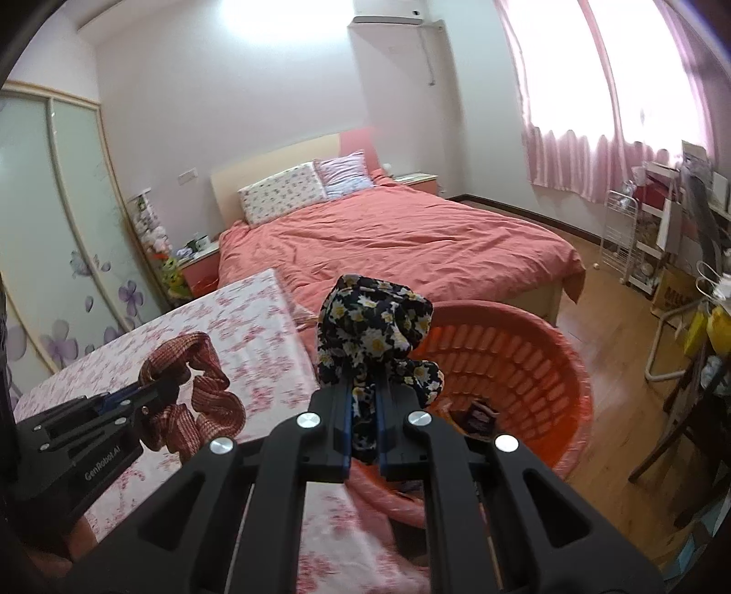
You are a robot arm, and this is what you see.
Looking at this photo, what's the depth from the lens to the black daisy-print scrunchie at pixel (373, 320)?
Depth: 11.5 cm.
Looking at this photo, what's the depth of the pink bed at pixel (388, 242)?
Depth: 125.0 cm.
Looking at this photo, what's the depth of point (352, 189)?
Depth: 225.3 cm.
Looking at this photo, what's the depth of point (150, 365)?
Depth: 14.3 cm.
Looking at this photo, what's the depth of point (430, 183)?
Depth: 244.7 cm.
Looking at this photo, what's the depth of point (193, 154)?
Depth: 189.7 cm.
